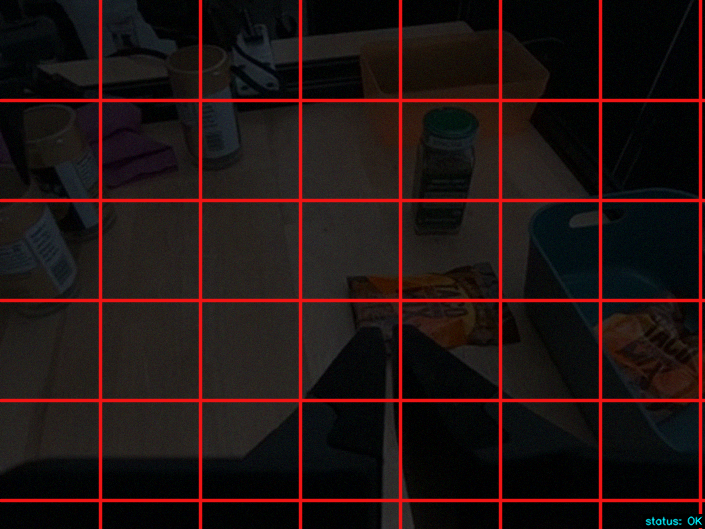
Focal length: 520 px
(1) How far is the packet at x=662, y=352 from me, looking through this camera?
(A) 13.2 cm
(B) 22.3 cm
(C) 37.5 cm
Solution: C
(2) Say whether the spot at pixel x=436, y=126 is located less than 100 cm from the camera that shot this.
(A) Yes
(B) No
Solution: A
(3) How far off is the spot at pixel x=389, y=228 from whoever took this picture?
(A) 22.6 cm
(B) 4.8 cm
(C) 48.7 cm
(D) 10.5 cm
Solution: C
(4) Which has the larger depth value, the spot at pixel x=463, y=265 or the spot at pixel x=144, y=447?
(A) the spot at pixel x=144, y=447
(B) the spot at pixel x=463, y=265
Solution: B
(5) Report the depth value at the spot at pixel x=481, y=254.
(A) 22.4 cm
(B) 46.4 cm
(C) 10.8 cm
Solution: B
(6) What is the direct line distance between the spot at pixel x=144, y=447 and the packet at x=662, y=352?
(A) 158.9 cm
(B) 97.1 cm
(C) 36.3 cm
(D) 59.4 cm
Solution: C
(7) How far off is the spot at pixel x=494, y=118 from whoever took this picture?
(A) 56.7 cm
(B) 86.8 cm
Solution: A
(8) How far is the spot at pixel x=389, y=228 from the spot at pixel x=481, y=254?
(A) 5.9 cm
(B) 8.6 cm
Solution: B
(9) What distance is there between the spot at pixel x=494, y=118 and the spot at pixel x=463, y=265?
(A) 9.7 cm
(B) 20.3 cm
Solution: B
